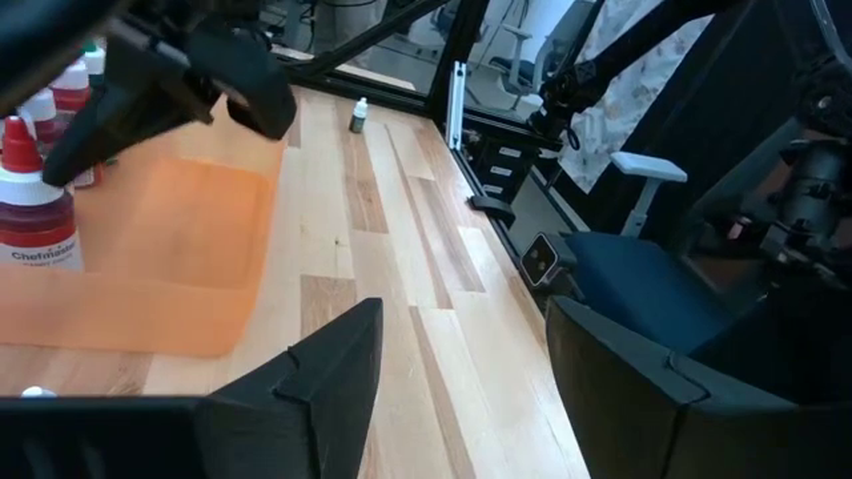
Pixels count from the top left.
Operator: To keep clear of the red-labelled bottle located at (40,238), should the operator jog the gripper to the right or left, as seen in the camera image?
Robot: Right.
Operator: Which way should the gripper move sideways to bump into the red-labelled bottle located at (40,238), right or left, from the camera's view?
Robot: Left.
